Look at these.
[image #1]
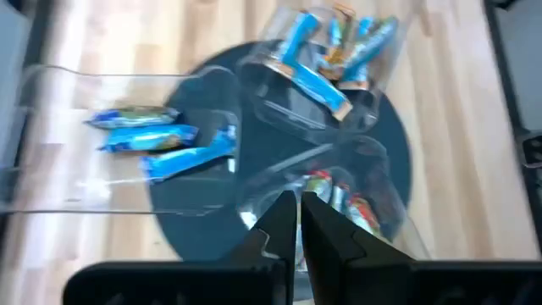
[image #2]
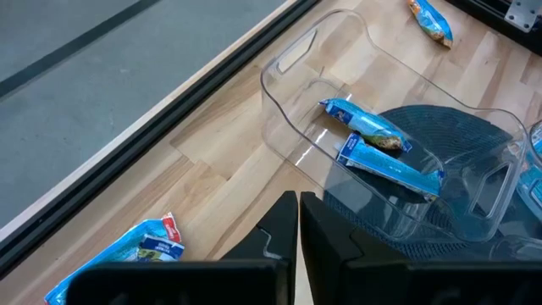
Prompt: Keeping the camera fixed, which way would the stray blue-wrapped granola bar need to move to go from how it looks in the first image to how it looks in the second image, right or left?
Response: right

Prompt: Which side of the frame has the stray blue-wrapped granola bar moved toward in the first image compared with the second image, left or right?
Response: left

